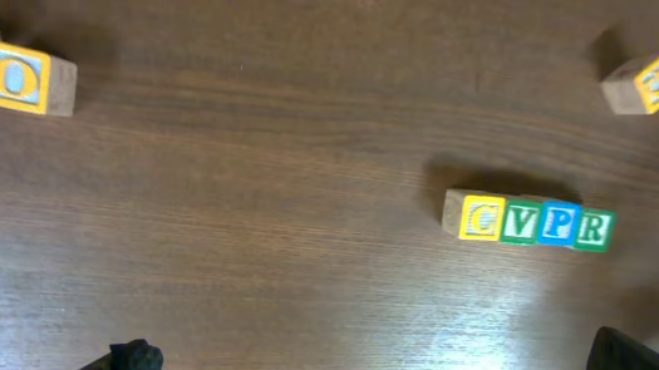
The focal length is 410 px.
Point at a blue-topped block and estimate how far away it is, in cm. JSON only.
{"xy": [560, 217], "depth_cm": 28.6}
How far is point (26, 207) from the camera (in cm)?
23.9
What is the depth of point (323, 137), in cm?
26.8
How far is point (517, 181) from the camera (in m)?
0.307
